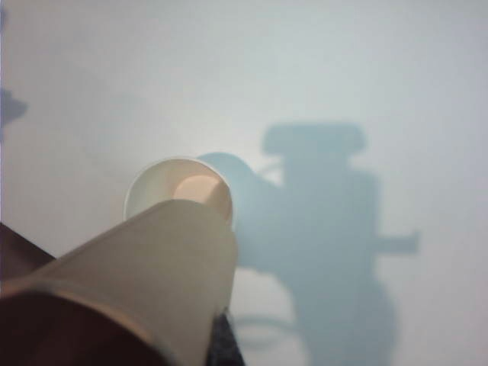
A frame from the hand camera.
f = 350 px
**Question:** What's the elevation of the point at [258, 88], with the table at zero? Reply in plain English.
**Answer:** It's 0.0 centimeters up.

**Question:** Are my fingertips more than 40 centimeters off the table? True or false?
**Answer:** False.

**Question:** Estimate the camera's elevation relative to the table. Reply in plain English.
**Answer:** The camera is at 32.0 centimeters.

